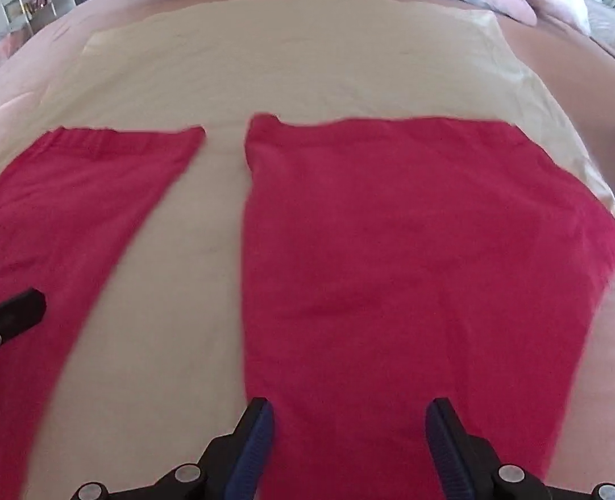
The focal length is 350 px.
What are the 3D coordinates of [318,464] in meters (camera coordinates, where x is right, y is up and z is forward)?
(0.002, -0.076, 0.111)

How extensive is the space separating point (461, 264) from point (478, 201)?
47mm

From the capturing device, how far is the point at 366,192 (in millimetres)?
188

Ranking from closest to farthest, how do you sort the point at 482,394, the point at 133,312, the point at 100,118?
the point at 482,394 < the point at 133,312 < the point at 100,118

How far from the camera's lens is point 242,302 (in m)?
0.159

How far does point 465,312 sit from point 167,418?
0.466 feet

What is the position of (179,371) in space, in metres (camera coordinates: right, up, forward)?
(-0.061, -0.053, 0.150)

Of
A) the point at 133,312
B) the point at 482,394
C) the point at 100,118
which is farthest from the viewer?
the point at 100,118

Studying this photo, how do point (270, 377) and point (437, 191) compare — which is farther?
point (437, 191)

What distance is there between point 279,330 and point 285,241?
0.154ft

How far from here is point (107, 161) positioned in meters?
0.232

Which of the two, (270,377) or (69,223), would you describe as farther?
(69,223)

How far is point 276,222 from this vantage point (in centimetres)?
18.1

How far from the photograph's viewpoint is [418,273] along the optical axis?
0.513 feet

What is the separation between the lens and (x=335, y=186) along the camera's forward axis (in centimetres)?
19.1

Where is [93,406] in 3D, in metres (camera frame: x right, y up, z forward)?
(-0.111, -0.071, 0.141)

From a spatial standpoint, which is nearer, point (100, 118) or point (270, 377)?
point (270, 377)

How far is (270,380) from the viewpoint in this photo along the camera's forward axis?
0.132 metres

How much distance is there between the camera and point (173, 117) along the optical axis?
26.4cm

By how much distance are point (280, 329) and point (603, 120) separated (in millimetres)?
397

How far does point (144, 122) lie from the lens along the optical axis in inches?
10.43

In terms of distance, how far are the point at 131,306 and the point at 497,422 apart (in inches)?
7.18

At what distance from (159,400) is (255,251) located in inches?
3.31
